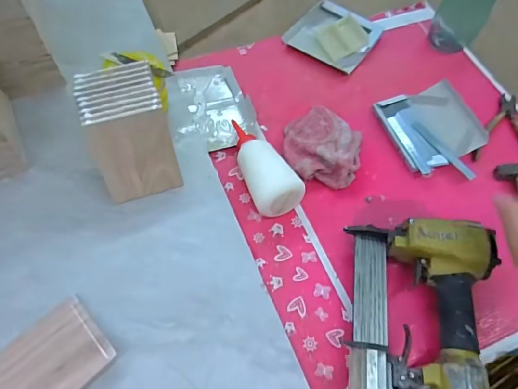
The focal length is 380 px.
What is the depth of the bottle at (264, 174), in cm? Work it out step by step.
Endpoints: (233, 120), (277, 216)
Physical span ≈ 14.4 cm
Span in pixels = √((277 - 233)² + (216 - 120)²) = 106 px
Depth = focal length × physical span / span in pixels = 380 × 14.4 / 106 = 51.6 cm
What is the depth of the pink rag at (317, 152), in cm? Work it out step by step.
Endpoints: (326, 107), (326, 185)
Physical span ≈ 11.1 cm
Span in pixels = 185 - 107 = 78 px
Depth = focal length × physical span / span in pixels = 380 × 11.1 / 78 = 54.1 cm
